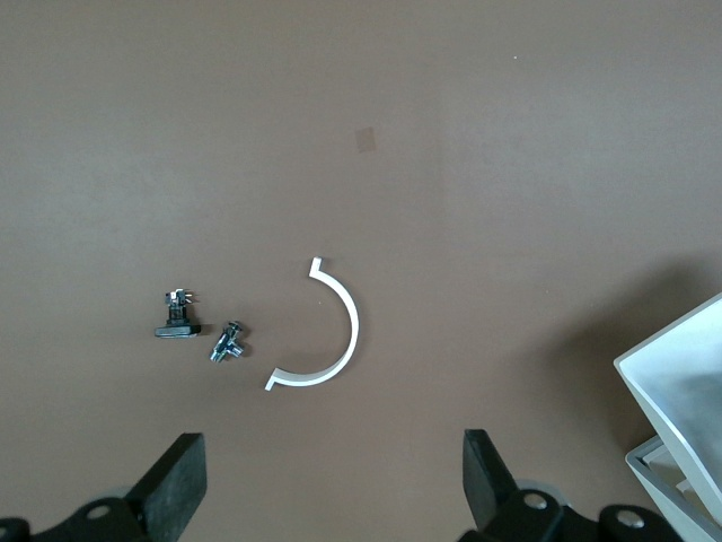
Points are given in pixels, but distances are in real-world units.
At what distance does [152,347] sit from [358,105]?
17.16 inches

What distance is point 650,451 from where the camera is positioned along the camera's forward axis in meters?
0.58

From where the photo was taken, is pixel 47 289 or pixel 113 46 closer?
pixel 113 46

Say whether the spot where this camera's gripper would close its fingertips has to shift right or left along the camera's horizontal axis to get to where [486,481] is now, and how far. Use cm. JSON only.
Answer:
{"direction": "right", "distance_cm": 4.4}

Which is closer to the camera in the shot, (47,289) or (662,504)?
(662,504)

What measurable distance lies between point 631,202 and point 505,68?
0.780ft

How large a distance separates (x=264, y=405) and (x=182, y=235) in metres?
0.26

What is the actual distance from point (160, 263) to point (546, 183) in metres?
0.53

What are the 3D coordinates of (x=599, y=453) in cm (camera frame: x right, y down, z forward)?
(33.0, 24.9, 60.9)

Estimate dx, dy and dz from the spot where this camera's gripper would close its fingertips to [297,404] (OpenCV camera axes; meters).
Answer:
(-0.085, 0.120, 0.453)

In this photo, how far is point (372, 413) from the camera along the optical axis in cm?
61.5

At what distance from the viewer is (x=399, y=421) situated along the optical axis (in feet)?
2.02

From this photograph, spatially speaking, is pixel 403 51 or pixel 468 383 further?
pixel 468 383

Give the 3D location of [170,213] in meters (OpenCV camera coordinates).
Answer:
(-0.263, -0.084, 0.591)

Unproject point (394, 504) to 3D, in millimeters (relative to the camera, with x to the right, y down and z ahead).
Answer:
(43, 330, 630)

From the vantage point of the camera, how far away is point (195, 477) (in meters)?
0.14

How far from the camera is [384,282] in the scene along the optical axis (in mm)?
591

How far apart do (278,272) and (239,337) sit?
0.348 feet

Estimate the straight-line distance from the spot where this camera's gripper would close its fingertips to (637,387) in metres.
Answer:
0.39

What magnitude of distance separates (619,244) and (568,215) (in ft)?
0.26

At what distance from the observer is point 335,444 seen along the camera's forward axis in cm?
62.2

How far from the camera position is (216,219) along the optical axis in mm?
589

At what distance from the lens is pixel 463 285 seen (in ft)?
1.93

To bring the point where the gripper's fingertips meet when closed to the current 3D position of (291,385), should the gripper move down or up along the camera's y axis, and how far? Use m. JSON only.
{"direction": "down", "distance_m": 0.088}

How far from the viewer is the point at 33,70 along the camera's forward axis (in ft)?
1.88
